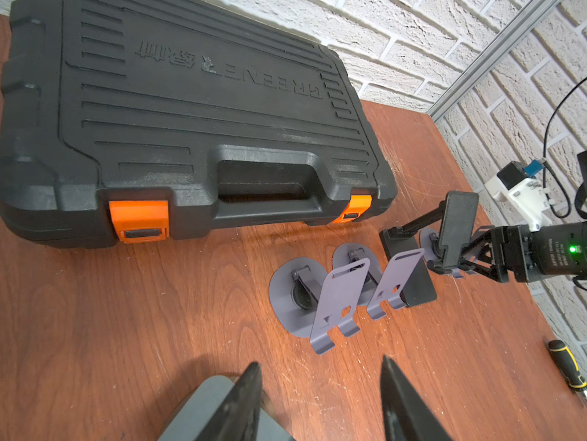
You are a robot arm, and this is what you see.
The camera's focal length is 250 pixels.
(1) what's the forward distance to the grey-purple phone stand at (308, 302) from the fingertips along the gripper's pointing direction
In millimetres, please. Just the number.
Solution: 156
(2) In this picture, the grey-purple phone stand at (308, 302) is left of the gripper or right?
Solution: left
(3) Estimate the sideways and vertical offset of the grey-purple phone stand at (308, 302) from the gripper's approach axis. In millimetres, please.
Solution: left by 18; down by 113
